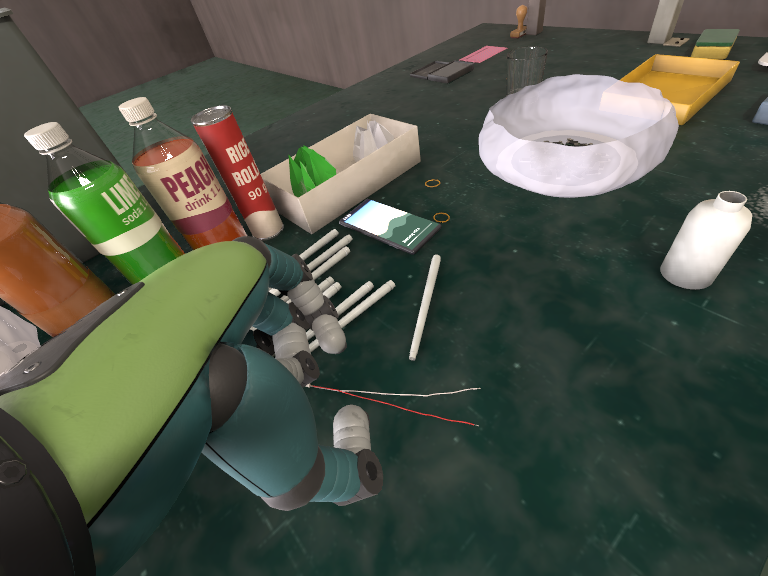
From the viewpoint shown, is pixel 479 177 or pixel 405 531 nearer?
pixel 405 531

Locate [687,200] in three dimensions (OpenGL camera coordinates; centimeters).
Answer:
(42.8, 12.3, -51.8)

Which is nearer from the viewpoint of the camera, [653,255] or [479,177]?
[653,255]

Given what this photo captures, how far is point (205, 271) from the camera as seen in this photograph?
0.345 feet

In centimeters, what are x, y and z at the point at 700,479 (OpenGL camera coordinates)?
(25.5, -15.4, -29.6)

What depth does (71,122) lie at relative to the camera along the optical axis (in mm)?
566

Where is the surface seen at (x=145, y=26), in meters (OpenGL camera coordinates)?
(-2.925, 3.207, -4.502)

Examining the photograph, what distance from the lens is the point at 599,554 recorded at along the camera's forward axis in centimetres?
27.5

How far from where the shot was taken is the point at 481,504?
30.9 cm

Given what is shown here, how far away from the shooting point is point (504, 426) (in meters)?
0.349

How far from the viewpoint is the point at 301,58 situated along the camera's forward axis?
355.0cm

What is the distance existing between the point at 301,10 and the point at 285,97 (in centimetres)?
69.4

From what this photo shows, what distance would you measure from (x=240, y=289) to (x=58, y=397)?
5.0 cm

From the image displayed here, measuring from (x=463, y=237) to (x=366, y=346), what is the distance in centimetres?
22.6

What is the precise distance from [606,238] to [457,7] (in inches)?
86.89

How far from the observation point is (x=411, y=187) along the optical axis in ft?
2.158

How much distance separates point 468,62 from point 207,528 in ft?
3.752

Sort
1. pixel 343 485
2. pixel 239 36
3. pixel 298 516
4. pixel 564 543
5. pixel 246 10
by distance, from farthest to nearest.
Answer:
pixel 239 36, pixel 246 10, pixel 298 516, pixel 564 543, pixel 343 485

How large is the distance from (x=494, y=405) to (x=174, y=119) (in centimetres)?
419.1

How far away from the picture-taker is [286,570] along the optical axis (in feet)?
0.985

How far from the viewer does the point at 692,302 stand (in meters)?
0.406

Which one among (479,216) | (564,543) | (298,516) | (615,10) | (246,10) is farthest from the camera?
(246,10)
